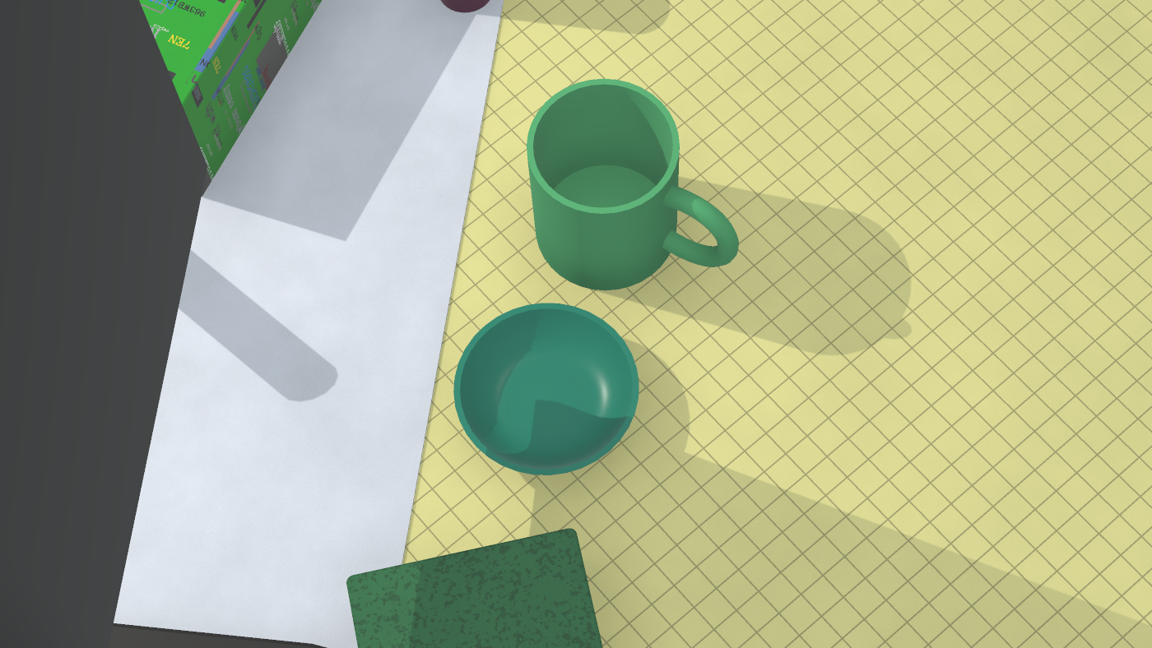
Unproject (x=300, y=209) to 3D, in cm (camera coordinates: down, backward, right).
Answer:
(-5.7, -102.8, -13.7)

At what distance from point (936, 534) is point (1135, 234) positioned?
0.19 m

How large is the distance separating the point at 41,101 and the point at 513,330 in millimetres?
353

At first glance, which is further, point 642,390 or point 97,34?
point 642,390

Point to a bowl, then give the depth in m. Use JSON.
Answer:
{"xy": [546, 389], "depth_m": 0.982}

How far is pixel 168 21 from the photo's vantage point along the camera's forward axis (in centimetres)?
98.5

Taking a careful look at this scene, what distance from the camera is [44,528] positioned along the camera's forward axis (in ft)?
2.34

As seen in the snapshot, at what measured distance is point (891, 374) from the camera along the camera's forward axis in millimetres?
984

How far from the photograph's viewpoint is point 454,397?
965 millimetres

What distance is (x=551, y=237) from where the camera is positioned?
0.98 m

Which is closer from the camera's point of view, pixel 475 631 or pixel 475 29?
pixel 475 631

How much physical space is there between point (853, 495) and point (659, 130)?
7.58 inches

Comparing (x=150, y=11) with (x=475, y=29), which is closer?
(x=150, y=11)

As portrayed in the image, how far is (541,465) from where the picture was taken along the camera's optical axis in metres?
0.96

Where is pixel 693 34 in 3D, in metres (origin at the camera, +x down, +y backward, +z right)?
(-0.148, -1.062, 0.060)

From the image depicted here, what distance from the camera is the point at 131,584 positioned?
37.51 inches

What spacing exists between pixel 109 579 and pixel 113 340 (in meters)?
0.10

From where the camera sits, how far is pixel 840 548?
3.119ft
